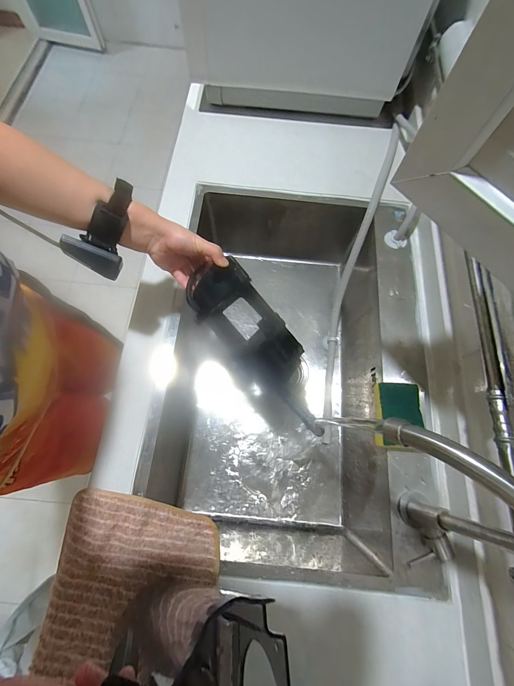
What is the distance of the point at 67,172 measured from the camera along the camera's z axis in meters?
0.32

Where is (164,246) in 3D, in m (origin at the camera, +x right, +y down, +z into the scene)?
(-0.123, -0.128, 0.389)

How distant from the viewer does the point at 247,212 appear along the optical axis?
25.60 inches

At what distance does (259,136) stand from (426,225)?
428mm

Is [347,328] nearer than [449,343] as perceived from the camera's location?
No

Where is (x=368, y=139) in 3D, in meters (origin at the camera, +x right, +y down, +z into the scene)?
(0.262, -0.479, 0.693)

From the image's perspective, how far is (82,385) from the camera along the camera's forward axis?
0.55 m

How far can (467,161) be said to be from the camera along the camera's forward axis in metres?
0.22

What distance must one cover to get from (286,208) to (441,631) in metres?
0.73

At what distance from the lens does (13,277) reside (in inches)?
10.88

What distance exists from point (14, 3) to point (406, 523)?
2674 millimetres

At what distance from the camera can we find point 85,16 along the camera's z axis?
1.49 metres

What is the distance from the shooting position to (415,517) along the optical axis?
40.4 centimetres

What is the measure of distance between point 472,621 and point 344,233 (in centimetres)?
68.0

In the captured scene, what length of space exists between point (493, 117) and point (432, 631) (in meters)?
0.55

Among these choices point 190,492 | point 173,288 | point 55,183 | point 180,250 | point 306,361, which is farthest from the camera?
point 306,361

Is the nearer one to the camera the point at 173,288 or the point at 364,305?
the point at 173,288

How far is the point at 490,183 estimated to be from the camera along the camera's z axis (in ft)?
0.72

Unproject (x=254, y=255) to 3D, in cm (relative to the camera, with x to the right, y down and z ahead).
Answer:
(-0.7, -22.6, 76.1)

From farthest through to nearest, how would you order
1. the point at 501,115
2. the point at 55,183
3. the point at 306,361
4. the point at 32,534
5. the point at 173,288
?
the point at 32,534 → the point at 306,361 → the point at 173,288 → the point at 55,183 → the point at 501,115

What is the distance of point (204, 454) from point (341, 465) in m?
0.29

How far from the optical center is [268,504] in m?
0.58

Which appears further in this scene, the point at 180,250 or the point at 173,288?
the point at 173,288
